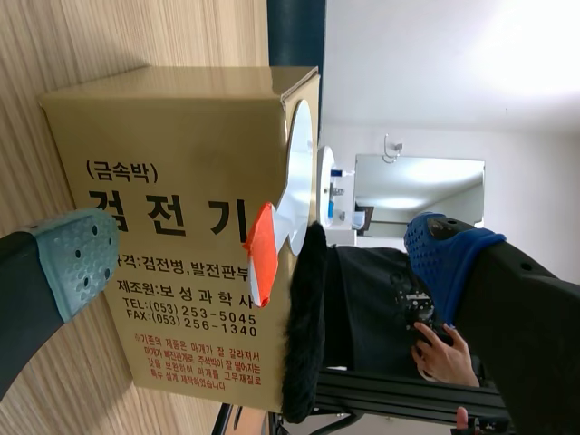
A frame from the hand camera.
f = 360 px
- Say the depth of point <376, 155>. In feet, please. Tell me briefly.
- Roughly 9.2 feet from the viewpoint.
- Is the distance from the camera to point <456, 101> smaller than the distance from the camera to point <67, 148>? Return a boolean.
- false
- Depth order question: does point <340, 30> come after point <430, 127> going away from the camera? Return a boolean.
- false
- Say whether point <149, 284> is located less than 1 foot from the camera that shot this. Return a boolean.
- true
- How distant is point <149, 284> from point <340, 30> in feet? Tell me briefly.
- Estimated: 5.9 feet.
